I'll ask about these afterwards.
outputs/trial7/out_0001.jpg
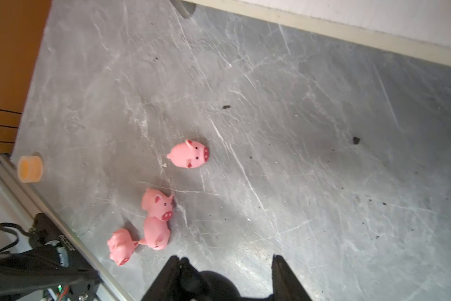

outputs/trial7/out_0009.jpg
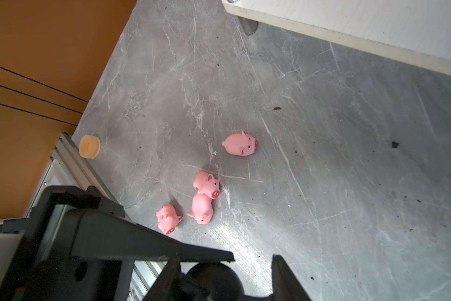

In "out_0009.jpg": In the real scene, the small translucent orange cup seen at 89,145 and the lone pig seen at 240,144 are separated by 38 centimetres, point to point.
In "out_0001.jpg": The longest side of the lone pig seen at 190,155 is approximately 5 centimetres.
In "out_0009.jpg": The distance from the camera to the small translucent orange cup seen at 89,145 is 43 centimetres.
